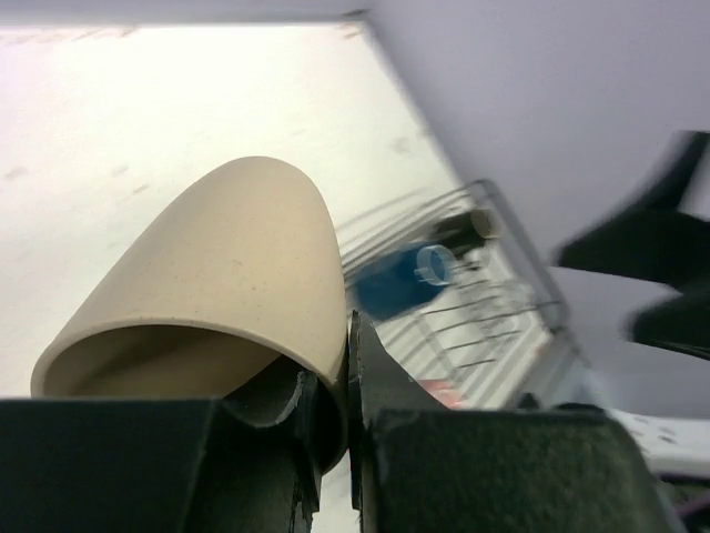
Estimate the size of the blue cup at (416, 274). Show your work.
Actual span ≈ 12.8 cm
Endpoints: (357, 300), (454, 258)
Span in the image = √((454 − 357)² + (300 − 258)²) = 106 px
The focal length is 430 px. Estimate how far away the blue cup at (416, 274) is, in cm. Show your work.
Depth = focal length × actual span ÷ span in the image = 430 × 12.8 ÷ 106 = 51.9 cm
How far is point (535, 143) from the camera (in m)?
0.742
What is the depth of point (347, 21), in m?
0.834
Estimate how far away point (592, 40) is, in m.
0.635
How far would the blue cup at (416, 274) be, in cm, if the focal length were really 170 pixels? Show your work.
Depth = focal length × actual span ÷ span in the image = 170 × 12.8 ÷ 106 = 20.5 cm
